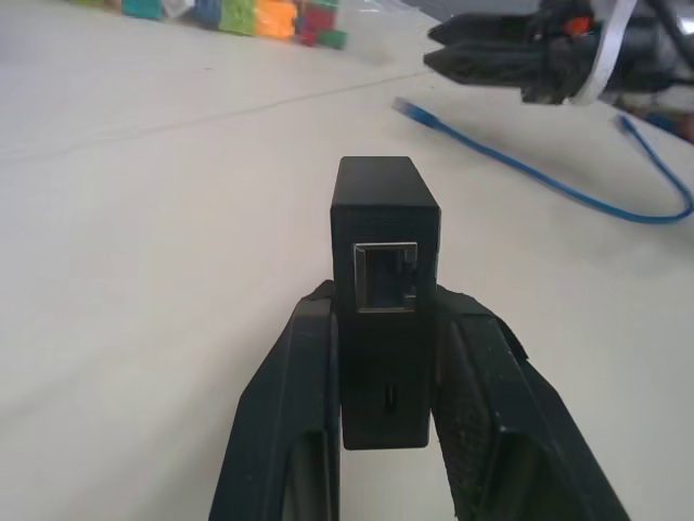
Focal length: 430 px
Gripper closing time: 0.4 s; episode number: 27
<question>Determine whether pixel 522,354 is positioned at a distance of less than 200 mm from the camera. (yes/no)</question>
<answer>yes</answer>
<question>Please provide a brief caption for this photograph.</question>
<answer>Gripper holding a black device with a port</answer>
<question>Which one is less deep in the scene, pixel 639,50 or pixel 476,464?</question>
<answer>pixel 476,464</answer>
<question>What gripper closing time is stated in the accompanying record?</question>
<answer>The stated gripper closing time is 0.4 s.</answer>
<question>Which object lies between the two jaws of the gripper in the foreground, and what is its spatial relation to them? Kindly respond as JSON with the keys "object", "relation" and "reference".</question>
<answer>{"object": "black rectangular box", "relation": "between", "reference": "gripper jaws"}</answer>
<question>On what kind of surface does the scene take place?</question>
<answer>A plain, whitish flat surface</answer>
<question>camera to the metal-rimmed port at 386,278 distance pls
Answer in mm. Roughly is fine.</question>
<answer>roughly 79 mm</answer>
